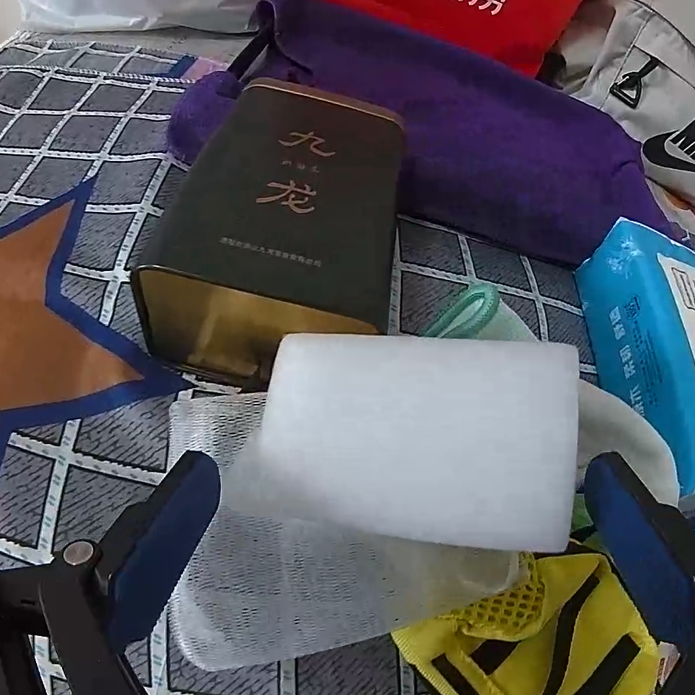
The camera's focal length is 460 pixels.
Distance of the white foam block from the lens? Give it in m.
0.101 m

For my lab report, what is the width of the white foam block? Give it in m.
0.048 m

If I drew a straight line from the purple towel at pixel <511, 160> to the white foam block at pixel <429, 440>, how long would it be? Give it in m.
0.280 m

